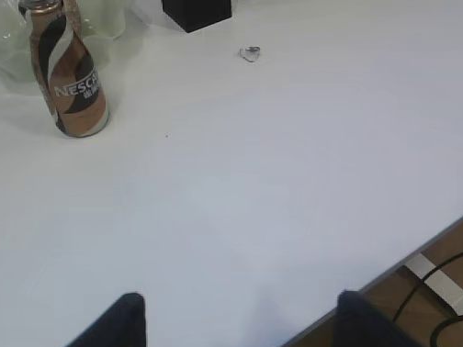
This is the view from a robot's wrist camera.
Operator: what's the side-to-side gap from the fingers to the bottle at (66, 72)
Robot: Roughly 158 millimetres to the left for the bottle at (66, 72).
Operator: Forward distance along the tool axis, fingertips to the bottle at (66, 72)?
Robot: 338 millimetres in the pointing direction.
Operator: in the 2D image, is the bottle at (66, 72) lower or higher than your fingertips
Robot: The bottle at (66, 72) is higher in the 2D image.
